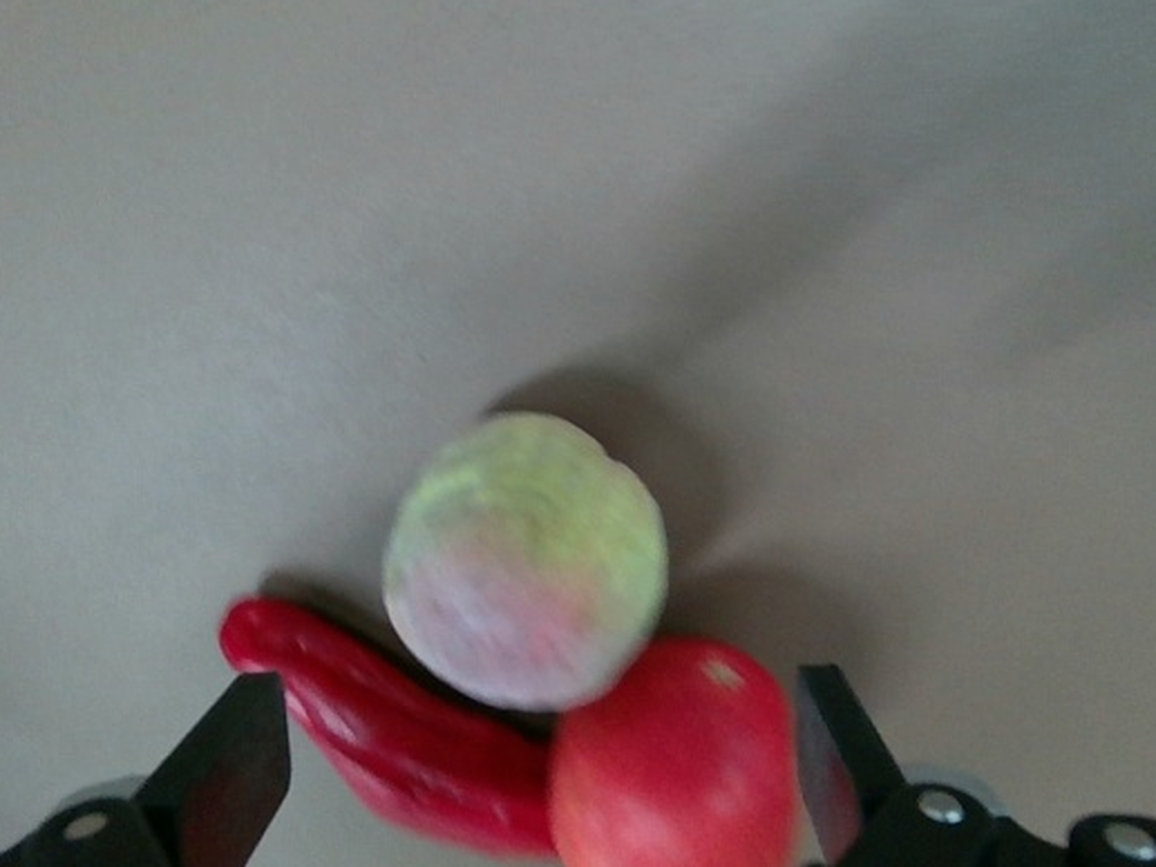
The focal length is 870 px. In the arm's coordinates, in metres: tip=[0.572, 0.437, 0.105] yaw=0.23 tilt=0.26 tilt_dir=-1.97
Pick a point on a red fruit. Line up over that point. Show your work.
Red fruit: pixel (671, 769)
Going straight down, the gripper lands at: (591, 532)
Offset right in the image ≈ 0.022 m
Offset up in the image ≈ -0.061 m
Image right, in the arm's axes = (cos(yaw), sin(yaw)) = (cos(0.23), sin(0.23)) = (0.974, 0.228)
Image up, in the arm's axes = (-sin(yaw), cos(yaw)) = (-0.228, 0.974)
Move = offset right × image right + offset up × image up = 0.022 × (0.974, 0.228) + (-0.061) × (-0.228, 0.974) = (0.035, -0.054) m
New position = tip + move = (0.572, 0.437) + (0.035, -0.054) = (0.607, 0.383) m
Distance to move = √(0.035² + (-0.054)²) = 0.064 m
Lined up already (within 0.02 m)? 0.064 ≥ 0.02, so no
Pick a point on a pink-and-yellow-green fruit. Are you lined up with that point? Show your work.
Pink-and-yellow-green fruit: pixel (528, 557)
Going straight down, the gripper lands at: (591, 532)
Offset right in the image ≈ -0.014 m
Offset up in the image ≈ -0.002 m
Image right, in the arm's axes = (cos(yaw), sin(yaw)) = (cos(0.23), sin(0.23)) = (0.974, 0.228)
Image up, in the arm's axes = (-sin(yaw), cos(yaw)) = (-0.228, 0.974)
Move = offset right × image right + offset up × image up = -0.014 × (0.974, 0.228) + (-0.002) × (-0.228, 0.974) = (-0.013, -0.005) m
New position = tip + move = (0.572, 0.437) + (-0.013, -0.005) = (0.559, 0.432) m
Distance to move = √((-0.013)² + (-0.005)²) = 0.014 m
Lined up (within 0.02 m)? 0.014 < 0.02, so yes
